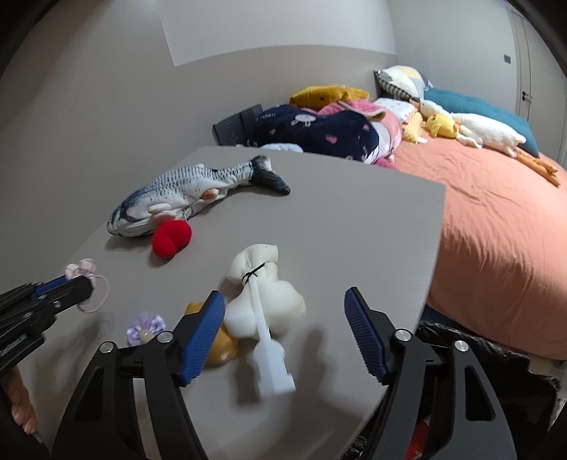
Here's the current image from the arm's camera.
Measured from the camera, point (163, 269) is 20 cm away.
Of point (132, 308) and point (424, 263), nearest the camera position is point (424, 263).
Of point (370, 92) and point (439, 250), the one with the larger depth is point (370, 92).
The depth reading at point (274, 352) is 10 cm.
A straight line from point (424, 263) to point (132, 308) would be 27 cm long.
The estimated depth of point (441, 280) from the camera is 57 cm.
